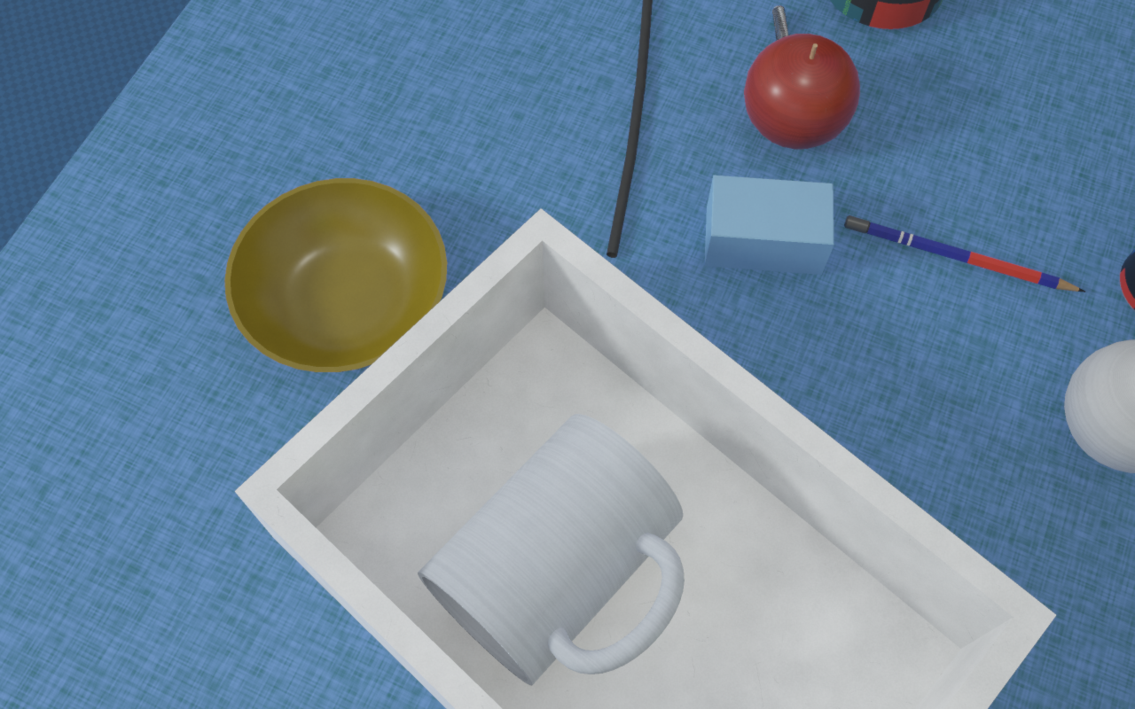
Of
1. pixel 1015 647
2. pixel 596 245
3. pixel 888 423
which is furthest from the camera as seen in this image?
pixel 596 245

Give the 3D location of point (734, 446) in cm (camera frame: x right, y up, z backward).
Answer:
(8.4, -4.6, -57.9)

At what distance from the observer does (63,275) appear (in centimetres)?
64.5

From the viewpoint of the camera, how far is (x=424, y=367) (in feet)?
1.824

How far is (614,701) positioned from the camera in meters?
0.546

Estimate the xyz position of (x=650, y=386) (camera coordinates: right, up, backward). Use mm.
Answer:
(43, -17, -605)

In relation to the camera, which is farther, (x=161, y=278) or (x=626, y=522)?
(x=161, y=278)

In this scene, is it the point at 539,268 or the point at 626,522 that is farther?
the point at 539,268

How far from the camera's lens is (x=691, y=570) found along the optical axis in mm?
572

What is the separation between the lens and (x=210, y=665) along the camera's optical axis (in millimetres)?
556

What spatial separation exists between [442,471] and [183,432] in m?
0.139

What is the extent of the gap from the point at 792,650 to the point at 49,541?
373 mm

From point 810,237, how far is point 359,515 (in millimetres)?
277

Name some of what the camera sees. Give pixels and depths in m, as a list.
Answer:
- bowl (334, 274): 0.641 m
- block (769, 224): 0.620 m

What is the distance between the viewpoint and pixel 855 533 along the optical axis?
1.798ft

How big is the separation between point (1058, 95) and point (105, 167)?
22.43 inches

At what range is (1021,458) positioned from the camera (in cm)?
60.0

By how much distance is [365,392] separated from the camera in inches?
21.03
